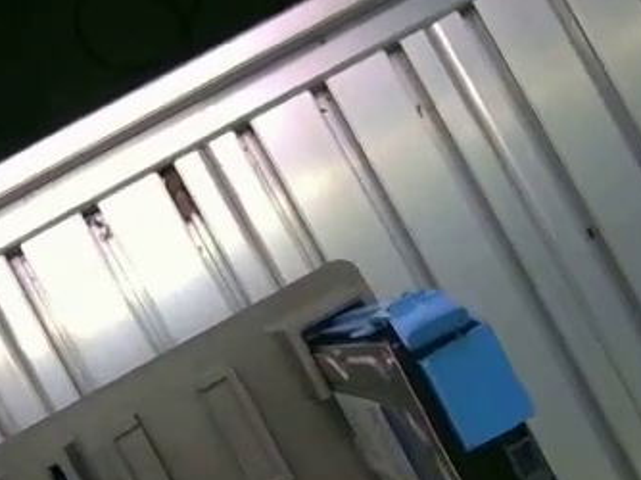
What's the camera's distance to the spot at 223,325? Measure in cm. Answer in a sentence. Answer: The camera is separated from the spot at 223,325 by 33.6 cm.
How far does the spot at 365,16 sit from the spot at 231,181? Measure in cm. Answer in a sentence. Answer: From the spot at 231,181 to the spot at 365,16 it is 10.2 cm.
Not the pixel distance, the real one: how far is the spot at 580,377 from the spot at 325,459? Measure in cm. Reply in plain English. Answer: Straight-line distance, the spot at 580,377 to the spot at 325,459: 12.7 cm.
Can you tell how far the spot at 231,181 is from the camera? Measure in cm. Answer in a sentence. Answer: Along the camera's viewing axis, the spot at 231,181 is 35.4 cm out.
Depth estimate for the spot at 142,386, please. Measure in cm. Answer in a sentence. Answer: The z-distance from the camera to the spot at 142,386 is 32.5 cm.
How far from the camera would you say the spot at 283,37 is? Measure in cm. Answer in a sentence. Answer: Along the camera's viewing axis, the spot at 283,37 is 36.6 cm out.
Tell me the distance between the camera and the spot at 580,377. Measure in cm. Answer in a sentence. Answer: The depth of the spot at 580,377 is 37.0 cm.
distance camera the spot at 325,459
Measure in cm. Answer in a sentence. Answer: In camera coordinates, the spot at 325,459 has a depth of 33.2 cm.
